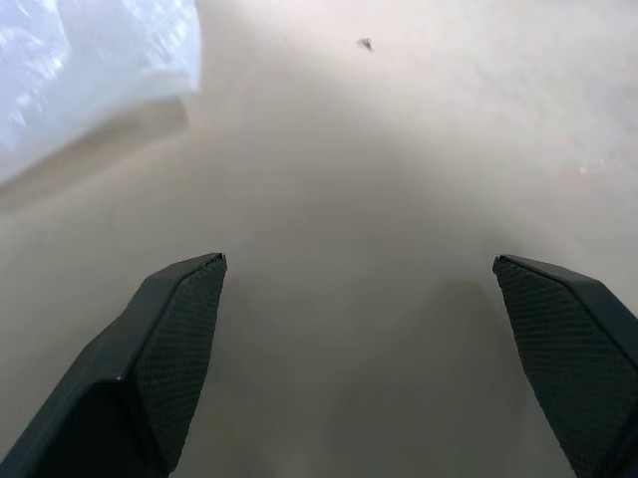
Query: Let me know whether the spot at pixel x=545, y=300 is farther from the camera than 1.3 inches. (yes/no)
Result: Yes.
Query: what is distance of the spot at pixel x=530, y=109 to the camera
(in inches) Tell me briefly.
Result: Depth: 6.0 inches.
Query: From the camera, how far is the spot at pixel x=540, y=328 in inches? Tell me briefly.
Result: About 3.2 inches.
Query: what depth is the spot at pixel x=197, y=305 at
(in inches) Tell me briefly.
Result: 3.2 inches, roughly.
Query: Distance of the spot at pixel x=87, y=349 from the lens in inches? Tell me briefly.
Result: 2.4 inches, roughly.
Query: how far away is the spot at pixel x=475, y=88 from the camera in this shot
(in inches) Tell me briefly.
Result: About 6.2 inches.
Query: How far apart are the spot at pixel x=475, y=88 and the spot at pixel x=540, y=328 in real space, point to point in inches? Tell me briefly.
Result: Roughly 4.4 inches in a straight line.
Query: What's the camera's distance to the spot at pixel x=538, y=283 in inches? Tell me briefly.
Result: I'd estimate 3.3 inches.
